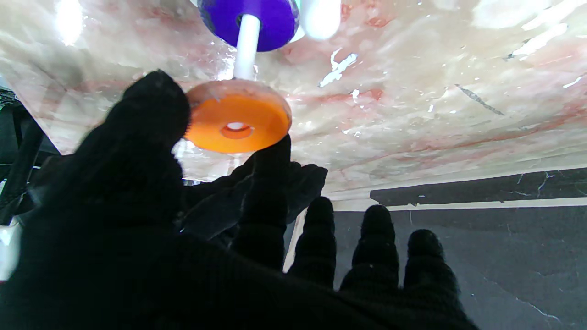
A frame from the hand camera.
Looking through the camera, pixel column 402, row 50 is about 19 cm away.
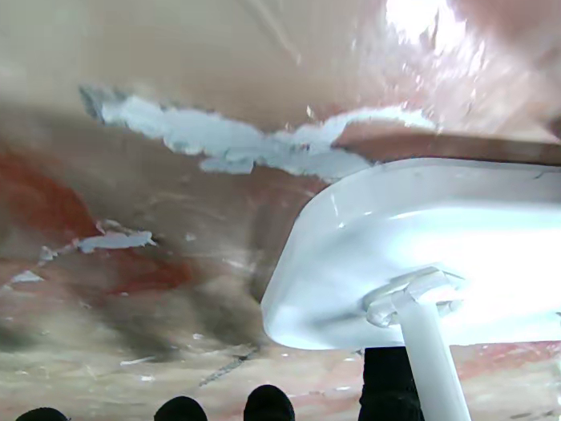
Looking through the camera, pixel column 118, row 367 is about 18 cm away.
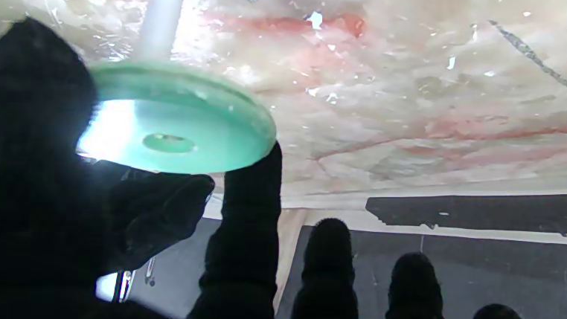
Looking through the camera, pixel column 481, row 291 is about 47 cm away.
